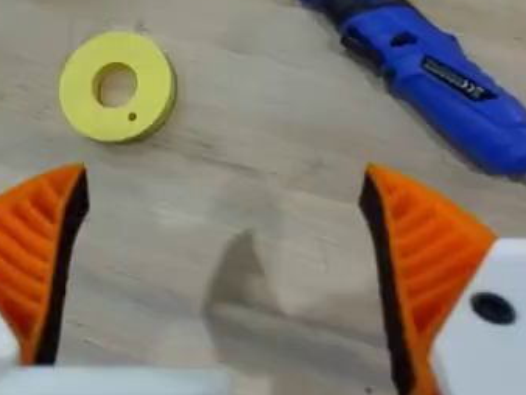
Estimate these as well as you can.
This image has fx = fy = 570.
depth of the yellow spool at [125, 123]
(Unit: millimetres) 429 mm
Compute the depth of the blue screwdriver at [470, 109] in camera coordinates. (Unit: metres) 0.368 m
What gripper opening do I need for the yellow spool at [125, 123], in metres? 0.092 m
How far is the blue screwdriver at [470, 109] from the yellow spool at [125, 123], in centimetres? 24.0 cm
